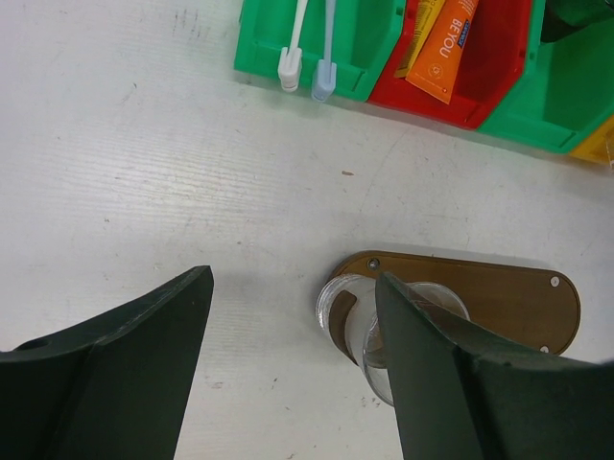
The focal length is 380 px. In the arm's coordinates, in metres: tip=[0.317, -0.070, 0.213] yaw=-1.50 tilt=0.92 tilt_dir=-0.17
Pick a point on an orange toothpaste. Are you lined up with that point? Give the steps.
Orange toothpaste: at (434, 72)
Where the gripper would land if lowered vertically: (236, 253)
Gap right in the picture: about 0.169 m
Gap up in the picture: about 0.164 m
Picture right, in the arm's axes = (cos(yaw), sin(yaw)) = (cos(-1.50), sin(-1.50)) = (0.071, -0.997)
Picture up, in the arm's axes = (-sin(yaw), cos(yaw)) = (0.997, 0.071)
Move = gap right * picture right + gap up * picture up = 0.169 * (0.071, -0.997) + 0.164 * (0.997, 0.071) = (0.176, -0.157) m
Target = tip + move = (0.317, -0.070) + (0.176, -0.157) = (0.493, -0.227) m
Length of the move = sqrt(0.176^2 + (-0.157)^2) = 0.236 m
Lined up (within 0.02 m)? 0.236 >= 0.02, so no
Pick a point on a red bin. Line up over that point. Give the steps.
Red bin: at (491, 67)
Where the gripper would land if lowered vertically: (236, 253)
Gap right in the picture: about 0.227 m
Gap up in the picture: about 0.174 m
Picture right, in the arm's axes = (cos(yaw), sin(yaw)) = (cos(-1.50), sin(-1.50)) = (0.071, -0.997)
Picture up, in the arm's axes = (-sin(yaw), cos(yaw)) = (0.997, 0.071)
Move = gap right * picture right + gap up * picture up = 0.227 * (0.071, -0.997) + 0.174 * (0.997, 0.071) = (0.190, -0.214) m
Target = tip + move = (0.317, -0.070) + (0.190, -0.214) = (0.507, -0.284) m
Length of the move = sqrt(0.190^2 + (-0.214)^2) = 0.286 m
Already lined up (within 0.02 m)? 0.286 >= 0.02, so no
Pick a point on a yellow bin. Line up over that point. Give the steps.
Yellow bin: at (596, 149)
Where the gripper would land if lowered vertically: (236, 253)
Gap right in the picture: about 0.379 m
Gap up in the picture: about 0.112 m
Picture right, in the arm's axes = (cos(yaw), sin(yaw)) = (cos(-1.50), sin(-1.50)) = (0.071, -0.997)
Picture up, in the arm's axes = (-sin(yaw), cos(yaw)) = (0.997, 0.071)
Move = gap right * picture right + gap up * picture up = 0.379 * (0.071, -0.997) + 0.112 * (0.997, 0.071) = (0.139, -0.370) m
Target = tip + move = (0.317, -0.070) + (0.139, -0.370) = (0.456, -0.440) m
Length of the move = sqrt(0.139^2 + (-0.370)^2) = 0.395 m
Already lined up (within 0.02 m)? 0.395 >= 0.02, so no
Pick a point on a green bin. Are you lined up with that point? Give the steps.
Green bin: at (367, 24)
Where the gripper would land if lowered vertically: (236, 253)
Gap right in the picture: about 0.109 m
Gap up in the picture: about 0.206 m
Picture right, in the arm's axes = (cos(yaw), sin(yaw)) = (cos(-1.50), sin(-1.50)) = (0.071, -0.997)
Picture up, in the arm's axes = (-sin(yaw), cos(yaw)) = (0.997, 0.071)
Move = gap right * picture right + gap up * picture up = 0.109 * (0.071, -0.997) + 0.206 * (0.997, 0.071) = (0.213, -0.094) m
Target = tip + move = (0.317, -0.070) + (0.213, -0.094) = (0.530, -0.164) m
Length of the move = sqrt(0.213^2 + (-0.094)^2) = 0.233 m
Lined up (within 0.02 m)? 0.233 >= 0.02, so no
